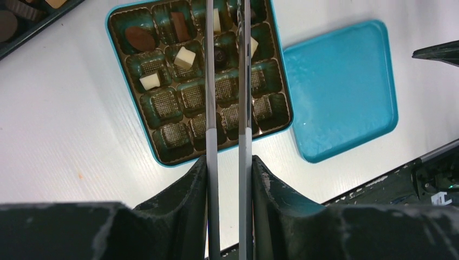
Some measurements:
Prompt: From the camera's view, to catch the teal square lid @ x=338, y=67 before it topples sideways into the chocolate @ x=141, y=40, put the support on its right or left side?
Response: left

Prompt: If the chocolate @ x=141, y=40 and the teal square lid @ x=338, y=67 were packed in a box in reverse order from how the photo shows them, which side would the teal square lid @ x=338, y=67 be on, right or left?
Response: left

